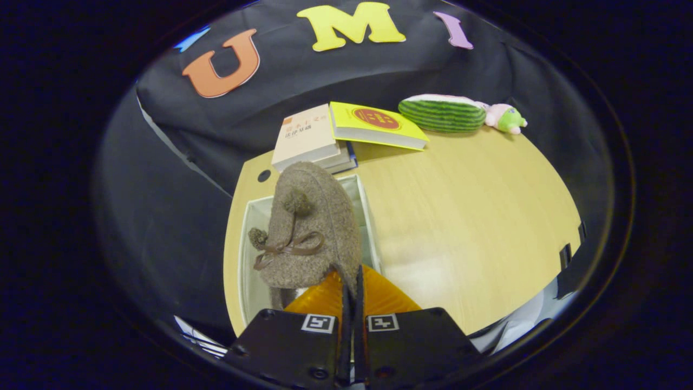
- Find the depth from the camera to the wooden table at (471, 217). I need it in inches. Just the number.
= 12.5
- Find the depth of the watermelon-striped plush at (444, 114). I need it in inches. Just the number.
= 15.8
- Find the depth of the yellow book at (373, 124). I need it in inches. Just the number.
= 15.5
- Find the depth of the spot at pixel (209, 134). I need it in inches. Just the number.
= 19.9
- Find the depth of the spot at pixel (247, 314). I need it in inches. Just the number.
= 6.3
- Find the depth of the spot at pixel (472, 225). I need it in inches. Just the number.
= 12.0
